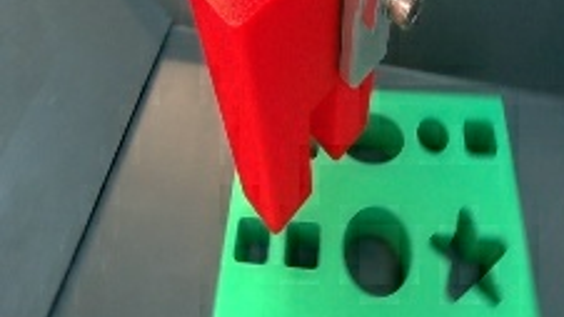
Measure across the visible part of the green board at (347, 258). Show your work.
Actual size ≈ 22.9 cm
Edges: (223, 258), (527, 258)
Size in the image = 527 - 223 = 304 px
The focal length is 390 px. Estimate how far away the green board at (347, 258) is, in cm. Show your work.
Distance from the camera = focal length * actual size / size in the image = 390 * 22.9 / 304 = 29.4 cm
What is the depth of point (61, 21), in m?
0.386
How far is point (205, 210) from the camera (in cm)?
36.8
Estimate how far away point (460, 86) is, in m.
0.416
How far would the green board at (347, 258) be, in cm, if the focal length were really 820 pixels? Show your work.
Distance from the camera = focal length * actual size / size in the image = 820 * 22.9 / 304 = 61.8 cm
